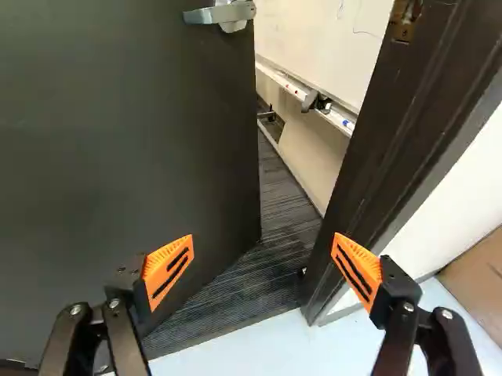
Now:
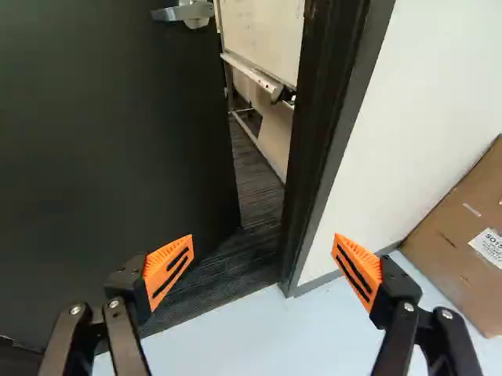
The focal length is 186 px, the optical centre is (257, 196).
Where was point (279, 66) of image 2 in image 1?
[312, 70]
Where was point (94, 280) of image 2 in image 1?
hidden
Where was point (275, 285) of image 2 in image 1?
[297, 310]
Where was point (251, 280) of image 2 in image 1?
[271, 303]
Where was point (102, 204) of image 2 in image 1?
[121, 225]
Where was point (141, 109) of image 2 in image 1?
[167, 124]
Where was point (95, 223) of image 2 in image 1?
[112, 245]
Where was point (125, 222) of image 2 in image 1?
[144, 243]
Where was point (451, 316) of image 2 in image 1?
on the gripper
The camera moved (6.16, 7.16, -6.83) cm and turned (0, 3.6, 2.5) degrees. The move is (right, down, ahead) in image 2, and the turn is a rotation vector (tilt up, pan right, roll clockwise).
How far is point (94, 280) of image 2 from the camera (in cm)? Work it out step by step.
Same point in image 1: hidden, so can't triangulate
Depth ≈ 62.3 cm
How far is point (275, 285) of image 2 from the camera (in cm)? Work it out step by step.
Same point in image 1: (297, 310)
Lens distortion: small
With the camera's turn undone = (297, 310) rotated by (0, -3.6, -2.5) degrees = (290, 307)
Disparity in y = 307 - 285 = 22 px
Pixels from centre = 307 - 196 = 111 px
Depth = (focal length × move down - pixels from centre × move ahead) / disparity = (186 × 7.16 - 111 × (-6.83)) / 22 = (1331.76 - (-758.13)) / 22 = 2089.89 / 22 = 95.0 cm
